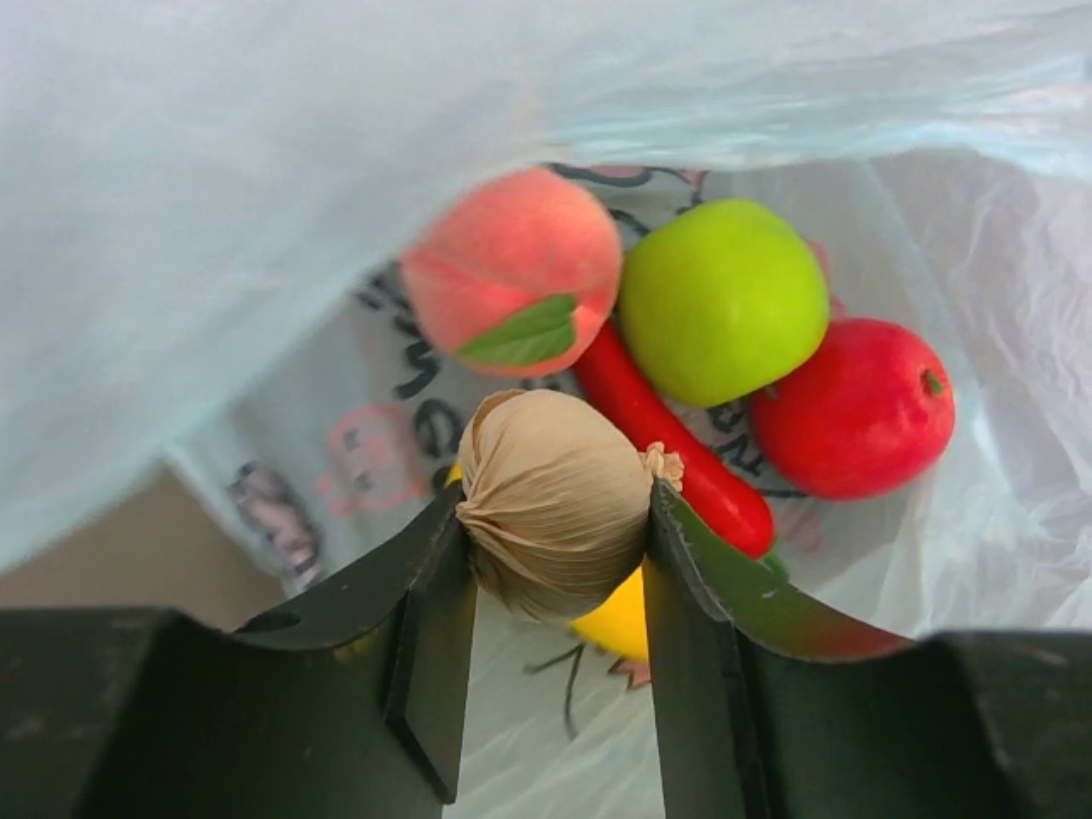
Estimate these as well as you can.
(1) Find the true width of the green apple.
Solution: approx. 3.0 inches
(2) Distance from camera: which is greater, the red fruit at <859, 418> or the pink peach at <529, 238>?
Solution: the red fruit
